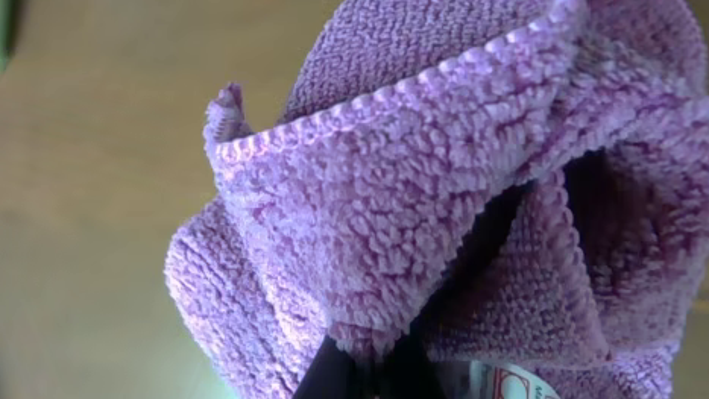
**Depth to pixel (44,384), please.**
approximately 41.5 cm

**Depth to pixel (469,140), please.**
approximately 7.0 cm

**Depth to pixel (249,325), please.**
approximately 11.3 cm

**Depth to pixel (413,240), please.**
approximately 7.5 cm

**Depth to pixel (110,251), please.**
approximately 40.0 cm

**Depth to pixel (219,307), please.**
approximately 11.7 cm

